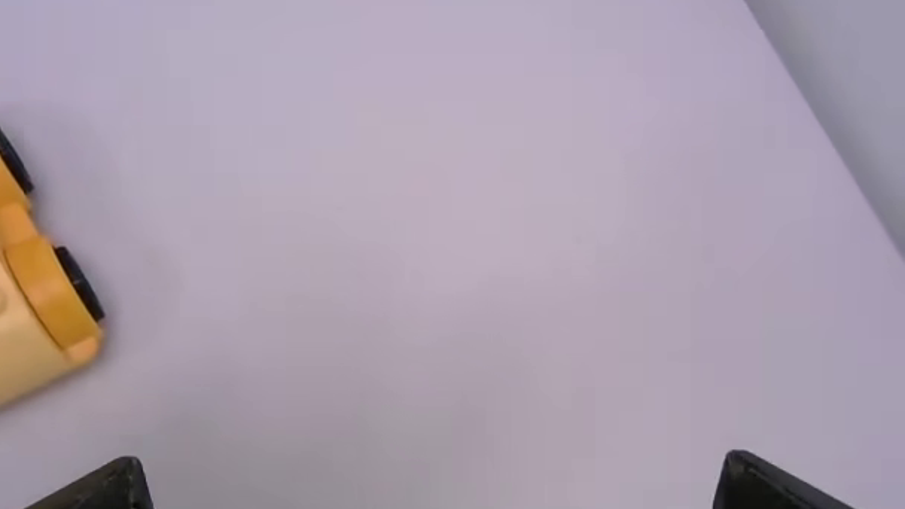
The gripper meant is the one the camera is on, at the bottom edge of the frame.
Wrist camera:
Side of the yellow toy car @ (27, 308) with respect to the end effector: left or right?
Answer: left
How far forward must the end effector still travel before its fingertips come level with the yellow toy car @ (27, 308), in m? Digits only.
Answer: 0.070
